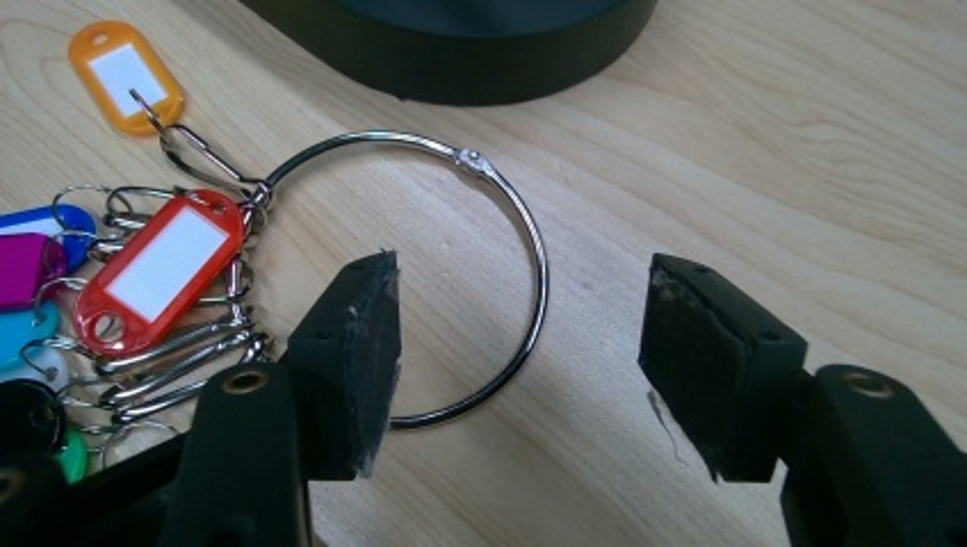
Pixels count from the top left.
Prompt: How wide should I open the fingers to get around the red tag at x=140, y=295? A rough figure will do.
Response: 1 inch.

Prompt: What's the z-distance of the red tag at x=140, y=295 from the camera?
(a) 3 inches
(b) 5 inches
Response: (b)

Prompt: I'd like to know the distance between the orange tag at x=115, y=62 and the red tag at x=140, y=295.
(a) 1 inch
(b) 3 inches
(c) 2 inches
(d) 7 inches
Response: (b)

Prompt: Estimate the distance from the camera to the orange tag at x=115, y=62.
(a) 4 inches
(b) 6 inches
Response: (b)

